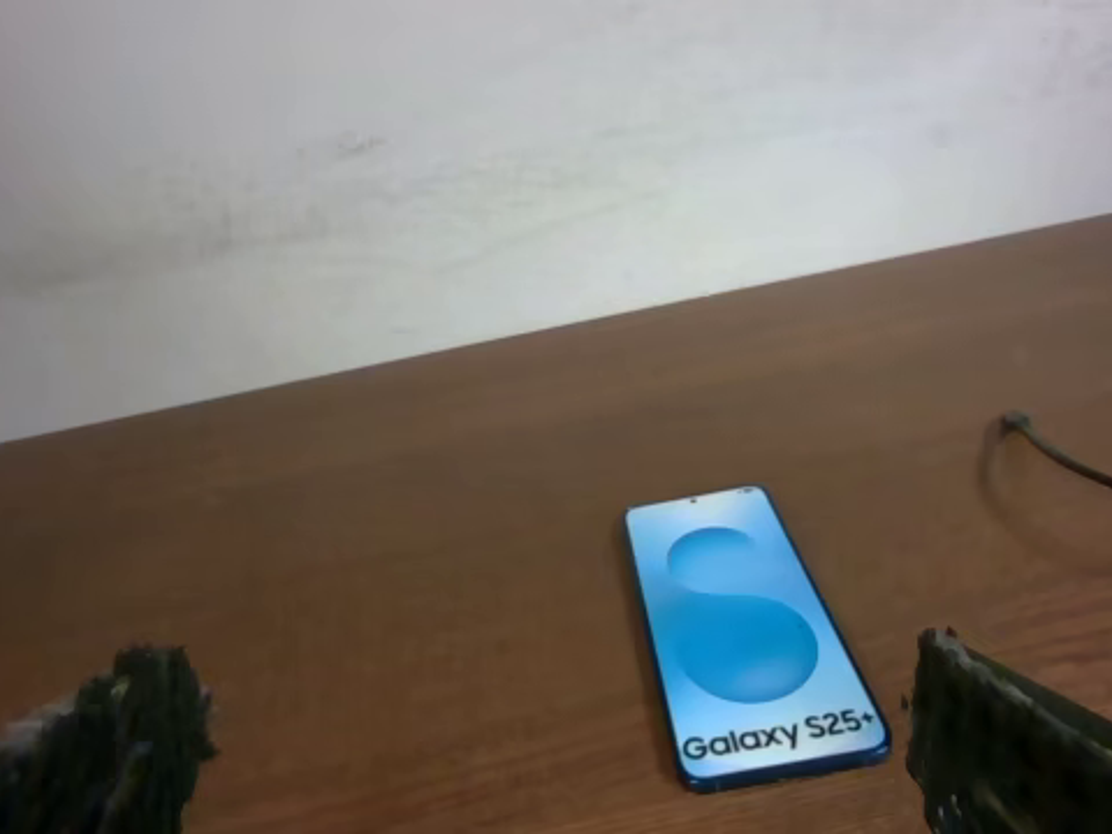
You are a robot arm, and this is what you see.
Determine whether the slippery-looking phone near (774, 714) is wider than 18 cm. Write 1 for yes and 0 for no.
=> 0
